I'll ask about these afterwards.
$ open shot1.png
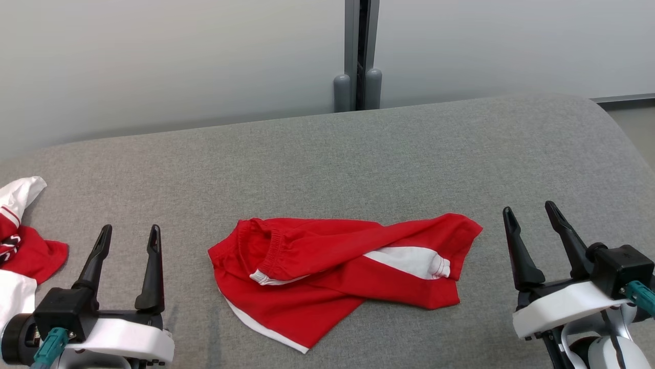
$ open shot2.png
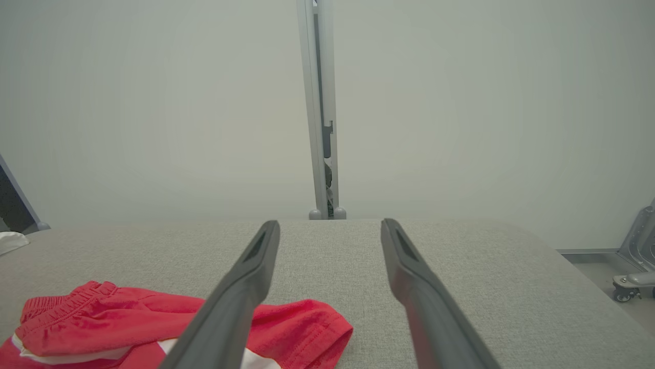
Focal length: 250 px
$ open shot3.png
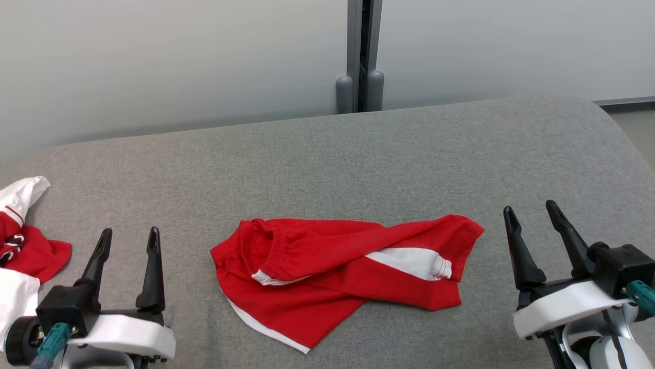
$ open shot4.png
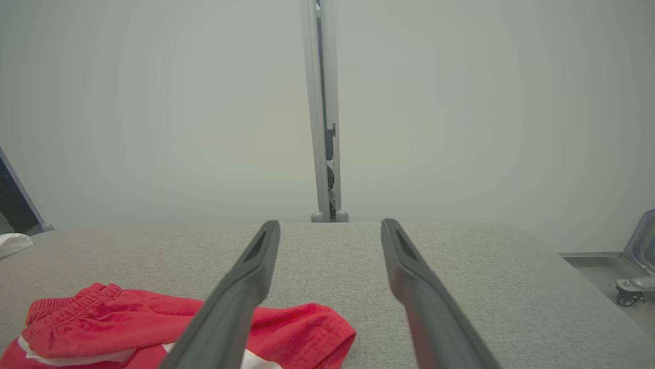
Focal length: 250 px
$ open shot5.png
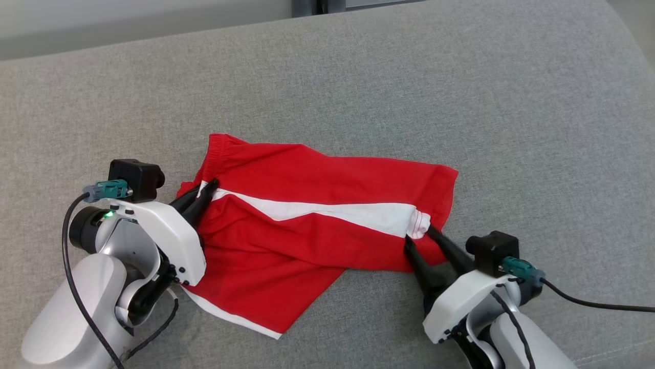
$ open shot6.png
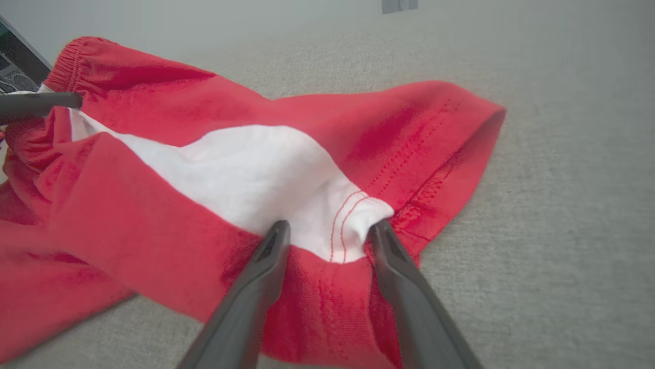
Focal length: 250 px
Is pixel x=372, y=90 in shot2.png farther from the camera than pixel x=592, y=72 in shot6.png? Yes
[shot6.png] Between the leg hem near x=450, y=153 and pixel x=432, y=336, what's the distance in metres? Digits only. 0.076
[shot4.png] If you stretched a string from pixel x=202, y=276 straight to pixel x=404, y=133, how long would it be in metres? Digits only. 0.572
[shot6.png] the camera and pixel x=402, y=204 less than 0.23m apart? Yes
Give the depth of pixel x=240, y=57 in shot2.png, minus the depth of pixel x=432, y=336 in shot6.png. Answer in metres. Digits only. 0.543
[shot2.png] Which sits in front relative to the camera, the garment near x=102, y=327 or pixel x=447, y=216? garment near x=102, y=327
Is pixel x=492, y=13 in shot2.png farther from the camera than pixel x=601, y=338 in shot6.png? Yes
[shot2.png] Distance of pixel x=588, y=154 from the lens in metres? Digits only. 0.653
